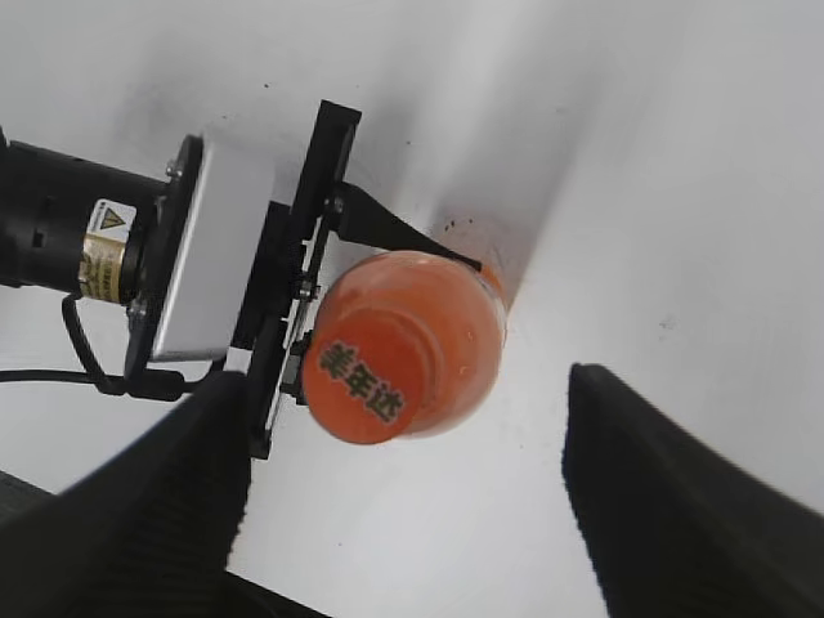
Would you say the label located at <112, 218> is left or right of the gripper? The label located at <112, 218>? left.
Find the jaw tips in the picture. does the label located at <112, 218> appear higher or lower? The label located at <112, 218> is higher in the picture.
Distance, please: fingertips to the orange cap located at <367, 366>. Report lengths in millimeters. Around 23 millimeters to the orange cap located at <367, 366>.
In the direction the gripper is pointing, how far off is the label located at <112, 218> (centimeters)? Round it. The label located at <112, 218>: 14 centimeters.
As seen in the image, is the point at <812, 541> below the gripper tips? Yes.
